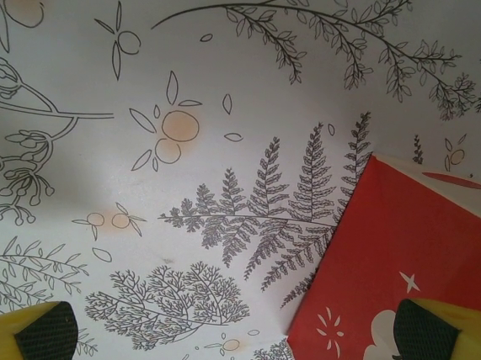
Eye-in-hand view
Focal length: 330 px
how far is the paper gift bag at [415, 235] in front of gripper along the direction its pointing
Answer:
0.027 m along the approach axis.
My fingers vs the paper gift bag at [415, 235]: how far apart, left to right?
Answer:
Close to 0.063 m right.
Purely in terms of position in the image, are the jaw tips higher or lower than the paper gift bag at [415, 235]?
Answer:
In the image, the jaw tips appear lower than the paper gift bag at [415, 235].
